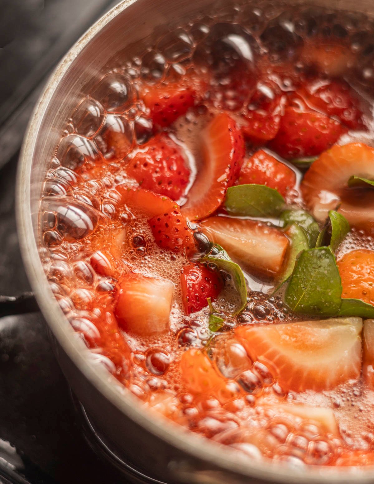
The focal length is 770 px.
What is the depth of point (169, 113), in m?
0.248
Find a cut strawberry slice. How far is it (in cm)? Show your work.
Location: (306, 351)
Edges: (242, 343), (360, 355)
Size in pixels = sqrt((360 - 242)^2 + (355 - 343)^2) = 119 px
Physical size: about 3.3 cm
Depth = focal length * physical size / size in pixels = 770 * 3.3 / 119 = 21.4 cm
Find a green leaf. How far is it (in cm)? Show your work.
Location: (315, 284)
Edges: (311, 314), (319, 247)
Size in pixels = sqrt((319 - 311)^2 + (314 - 247)^2) = 67 px
Physical size: about 1.9 cm
Depth = focal length * physical size / size in pixels = 770 * 1.9 / 67 = 21.8 cm
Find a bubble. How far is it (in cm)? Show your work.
Location: (114, 92)
Edges: (98, 83), (132, 103)
Size in pixels = sqrt((132 - 98)^2 + (103 - 83)^2) = 39 px
Physical size: about 1.2 cm
Depth = focal length * physical size / size in pixels = 770 * 1.2 / 39 = 23.7 cm
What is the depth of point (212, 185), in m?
0.237
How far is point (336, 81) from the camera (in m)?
0.262
